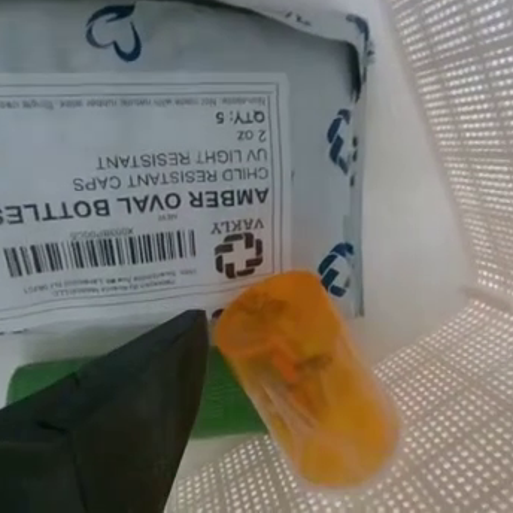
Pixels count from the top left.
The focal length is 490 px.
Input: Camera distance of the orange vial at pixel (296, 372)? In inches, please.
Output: 6.2in
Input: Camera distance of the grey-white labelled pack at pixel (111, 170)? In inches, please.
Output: 5.5in
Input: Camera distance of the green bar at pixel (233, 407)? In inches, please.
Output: 7.0in
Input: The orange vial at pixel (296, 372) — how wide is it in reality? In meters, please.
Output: 0.038m
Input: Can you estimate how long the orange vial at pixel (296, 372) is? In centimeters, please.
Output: 7.6cm
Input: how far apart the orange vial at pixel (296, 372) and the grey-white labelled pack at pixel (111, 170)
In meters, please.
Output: 0.084m
